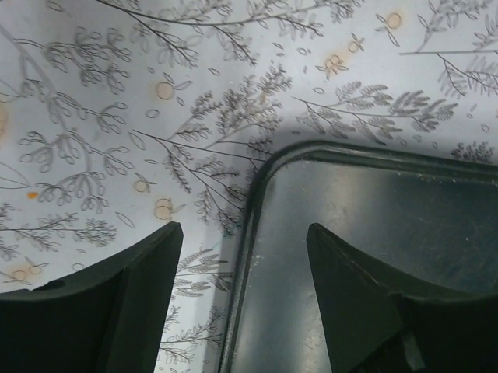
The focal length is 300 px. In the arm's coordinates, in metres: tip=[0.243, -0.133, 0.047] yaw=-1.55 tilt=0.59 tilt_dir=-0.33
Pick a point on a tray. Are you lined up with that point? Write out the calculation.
Tray: at (373, 218)
Where the gripper would land: (230, 200)
Gap right in the picture ~ 0.101 m
Gap up in the picture ~ -0.021 m
Picture right, in the arm's axes = (cos(yaw), sin(yaw)) = (cos(-1.55), sin(-1.55)) = (0.021, -1.000)
Picture up, in the arm's axes = (-sin(yaw), cos(yaw)) = (1.000, 0.021)
Move = gap right * picture right + gap up * picture up = 0.101 * (0.021, -1.000) + (-0.021) * (1.000, 0.021) = (-0.019, -0.101) m
Goal = tip + move = (0.243, -0.133) + (-0.019, -0.101) = (0.224, -0.234) m
Distance to move = sqrt((-0.019)**2 + (-0.101)**2) = 0.103 m
Lined up (within 0.02 m)? 0.103 >= 0.02, so no
